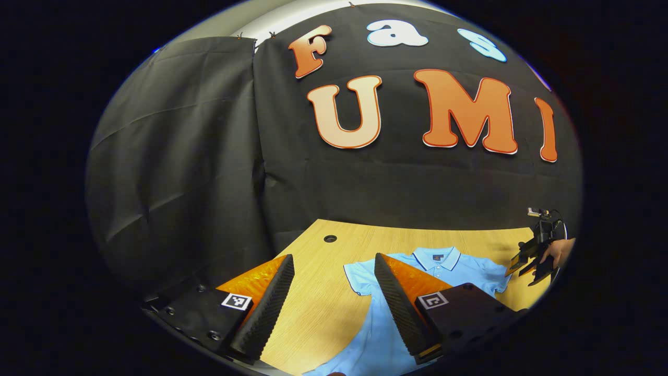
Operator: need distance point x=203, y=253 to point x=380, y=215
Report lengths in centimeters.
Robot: Roughly 82.0 cm.
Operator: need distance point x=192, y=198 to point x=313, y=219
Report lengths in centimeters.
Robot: Roughly 59.8 cm.
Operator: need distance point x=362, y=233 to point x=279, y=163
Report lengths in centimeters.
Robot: Roughly 51.7 cm.
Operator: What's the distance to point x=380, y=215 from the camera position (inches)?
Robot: Roughly 27.5 in.
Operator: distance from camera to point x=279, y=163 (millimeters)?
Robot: Roughly 722 mm.
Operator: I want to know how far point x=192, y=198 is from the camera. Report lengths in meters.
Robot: Roughly 0.481 m.
